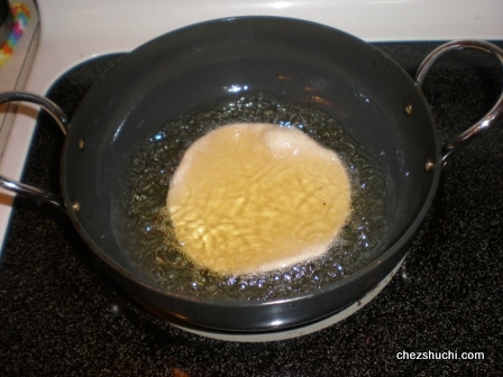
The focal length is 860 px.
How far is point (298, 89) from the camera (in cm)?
67.5
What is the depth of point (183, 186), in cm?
62.8
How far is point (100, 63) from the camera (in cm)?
69.7
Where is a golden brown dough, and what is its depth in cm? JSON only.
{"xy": [257, 198], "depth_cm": 61.8}
